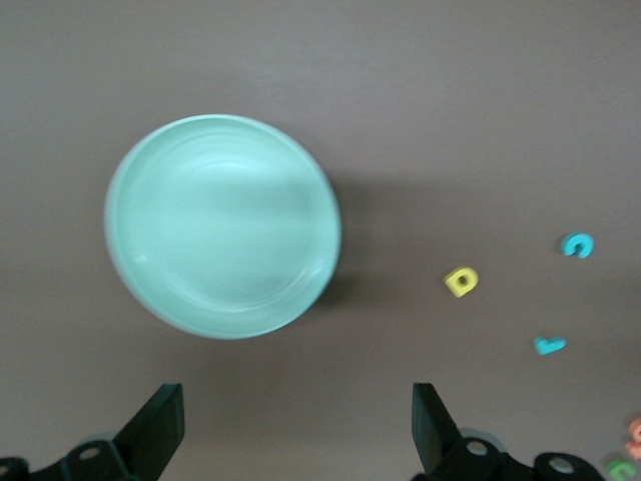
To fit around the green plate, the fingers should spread 201 mm.
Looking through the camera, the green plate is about 351 mm away.
